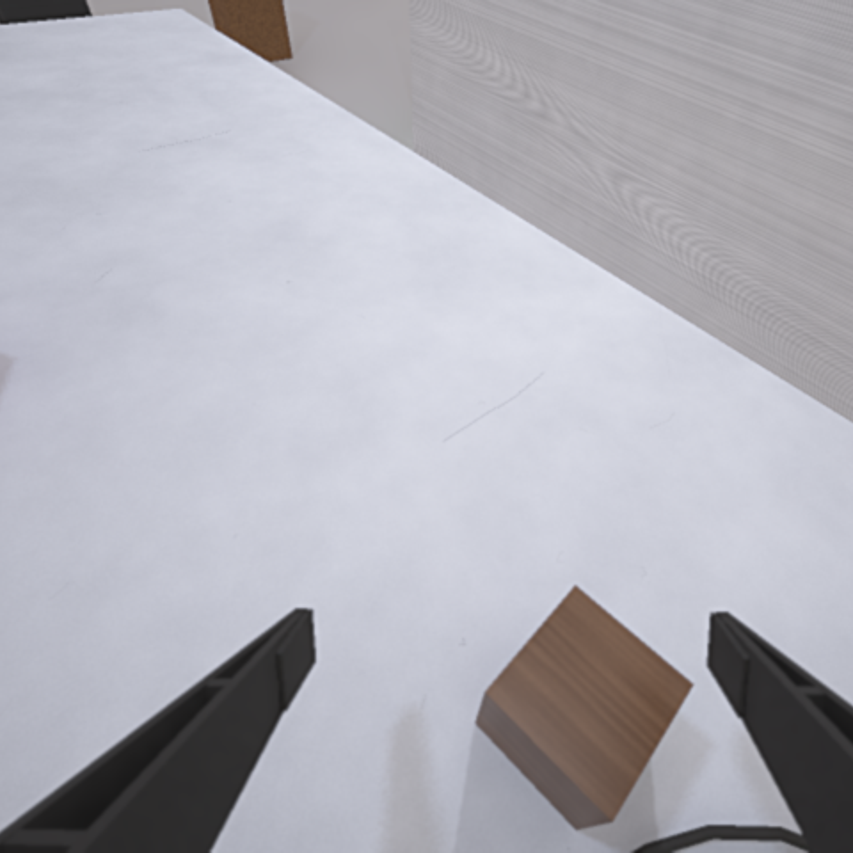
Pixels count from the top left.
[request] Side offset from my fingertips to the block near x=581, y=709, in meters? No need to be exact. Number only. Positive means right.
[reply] 0.02
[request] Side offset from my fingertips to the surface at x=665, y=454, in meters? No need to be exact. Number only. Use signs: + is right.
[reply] 0.07
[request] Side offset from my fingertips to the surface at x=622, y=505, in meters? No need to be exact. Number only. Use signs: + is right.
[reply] 0.05
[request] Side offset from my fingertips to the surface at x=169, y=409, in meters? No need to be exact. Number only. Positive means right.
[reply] -0.14
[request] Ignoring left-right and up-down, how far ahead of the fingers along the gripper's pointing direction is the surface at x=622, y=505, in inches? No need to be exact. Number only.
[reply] 4
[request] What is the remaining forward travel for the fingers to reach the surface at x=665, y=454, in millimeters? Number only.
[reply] 113
